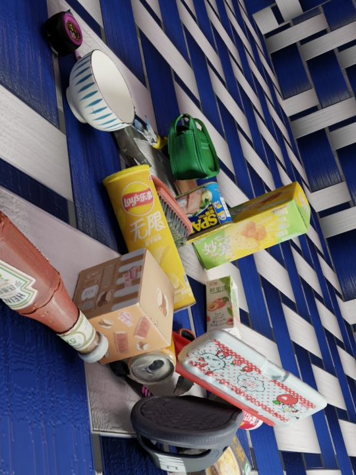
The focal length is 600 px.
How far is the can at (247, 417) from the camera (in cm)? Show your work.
Opposite edges: (207, 396), (261, 425)
Physical size across the view: about 9.9 cm
Apparent size = sqrt((261 - 207)^2 + (425 - 396)^2) = 61 px
Distance from the camera = focal length * physical size / apparent size = 600 * 9.9 / 61 = 97.4 cm
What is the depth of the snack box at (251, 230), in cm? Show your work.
Opposite edges: (194, 249), (308, 202)
Physical size across the view: about 24.0 cm
Apparent size = sqrt((308 - 194)^2 + (249 - 202)^2) = 123 px
Distance from the camera = focal length * physical size / apparent size = 600 * 24.0 / 123 = 117.1 cm
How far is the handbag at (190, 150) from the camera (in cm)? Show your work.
Opposite edges: (186, 114), (186, 180)
Physical size across the view: about 12.2 cm
Apparent size = 180 - 114 = 66 px
Distance from the camera = focal length * physical size / apparent size = 600 * 12.2 / 66 = 110.9 cm
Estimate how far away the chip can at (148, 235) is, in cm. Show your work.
Opposite edges: (124, 168), (177, 310)
Physical size across the view: about 21.8 cm
Apparent size = sqrt((177 - 124)^2 + (310 - 168)^2) = 152 px
Distance from the camera = focal length * physical size / apparent size = 600 * 21.8 / 152 = 86.1 cm
